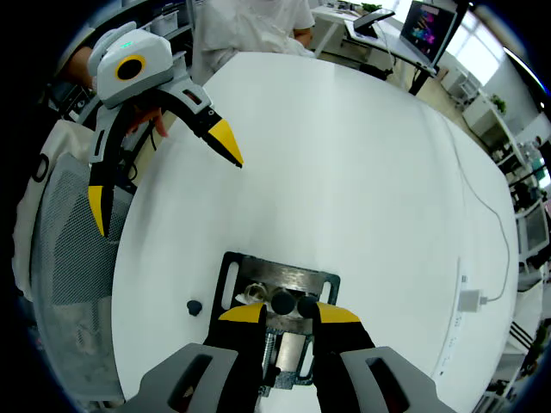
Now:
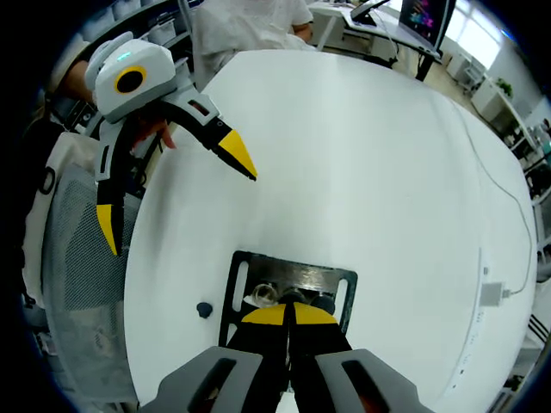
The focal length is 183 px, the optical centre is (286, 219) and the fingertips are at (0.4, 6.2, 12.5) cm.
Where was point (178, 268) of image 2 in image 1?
[168, 264]
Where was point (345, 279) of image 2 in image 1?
[329, 281]
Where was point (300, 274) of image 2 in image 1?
[287, 276]
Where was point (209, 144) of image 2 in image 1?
[200, 131]
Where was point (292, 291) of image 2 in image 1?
[280, 291]
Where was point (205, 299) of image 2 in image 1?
[195, 297]
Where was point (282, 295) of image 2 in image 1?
[273, 295]
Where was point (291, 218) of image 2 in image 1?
[279, 221]
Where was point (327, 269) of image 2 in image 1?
[313, 272]
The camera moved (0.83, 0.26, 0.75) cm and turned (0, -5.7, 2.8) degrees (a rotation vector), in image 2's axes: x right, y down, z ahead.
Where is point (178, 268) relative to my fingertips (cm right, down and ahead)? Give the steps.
Match in image 1: (168, 264)
Lens distortion: too large to triangulate
Depth: about 19.5 cm
Right of the camera: about -13.5 cm
Down from the camera: about 6.1 cm
Offset = (right, down, depth) - fingertips = (-13.5, 6.1, 19.5) - (0.4, 6.2, 12.5) = (-13.9, -0.1, 7.0) cm
Would closing now pinch that exact spot? no
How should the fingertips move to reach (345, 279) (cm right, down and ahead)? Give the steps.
Match in image 1: (329, 281)
Lens distortion: small
With the camera's turn undone = (329, 281) rotated by (0, 5.7, -2.8) degrees = (352, 280)
Disparity in x = 352 - 345 = 7 px, too small to triangulate
Depth: about 18.1 cm
Right of the camera: about 6.3 cm
Down from the camera: about 6.4 cm
Offset = (right, down, depth) - fingertips = (6.3, 6.4, 18.1) - (0.4, 6.2, 12.5) = (5.9, 0.2, 5.6) cm
Would closing now pinch that exact spot? no
